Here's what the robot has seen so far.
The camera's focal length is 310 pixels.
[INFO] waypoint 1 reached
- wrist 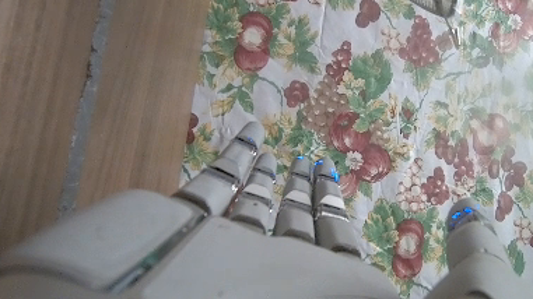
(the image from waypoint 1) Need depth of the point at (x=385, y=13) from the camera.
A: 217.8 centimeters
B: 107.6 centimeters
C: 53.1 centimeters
C: 53.1 centimeters
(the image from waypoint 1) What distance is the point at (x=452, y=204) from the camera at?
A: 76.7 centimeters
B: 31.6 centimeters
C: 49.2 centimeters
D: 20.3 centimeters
C: 49.2 centimeters
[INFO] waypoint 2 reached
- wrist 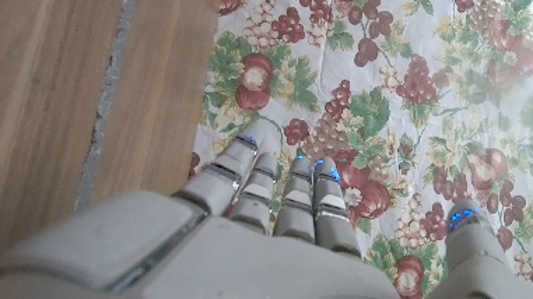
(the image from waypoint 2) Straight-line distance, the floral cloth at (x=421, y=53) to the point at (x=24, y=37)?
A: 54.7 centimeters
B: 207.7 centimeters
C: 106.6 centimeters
A: 54.7 centimeters
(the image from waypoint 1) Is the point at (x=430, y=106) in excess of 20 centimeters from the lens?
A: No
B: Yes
B: Yes
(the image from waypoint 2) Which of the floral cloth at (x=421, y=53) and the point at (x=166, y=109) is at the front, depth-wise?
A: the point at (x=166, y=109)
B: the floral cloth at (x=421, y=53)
A: the point at (x=166, y=109)
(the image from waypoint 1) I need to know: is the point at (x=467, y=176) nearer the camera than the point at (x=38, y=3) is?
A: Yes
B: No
B: No
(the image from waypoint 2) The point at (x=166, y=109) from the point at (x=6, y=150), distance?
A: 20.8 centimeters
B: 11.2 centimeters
A: 20.8 centimeters
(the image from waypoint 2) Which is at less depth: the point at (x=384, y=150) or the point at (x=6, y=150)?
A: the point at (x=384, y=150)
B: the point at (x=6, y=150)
B: the point at (x=6, y=150)
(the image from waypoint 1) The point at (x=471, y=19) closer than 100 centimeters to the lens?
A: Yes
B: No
A: Yes
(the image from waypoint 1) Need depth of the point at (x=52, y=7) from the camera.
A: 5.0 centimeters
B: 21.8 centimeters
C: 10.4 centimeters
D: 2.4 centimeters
B: 21.8 centimeters
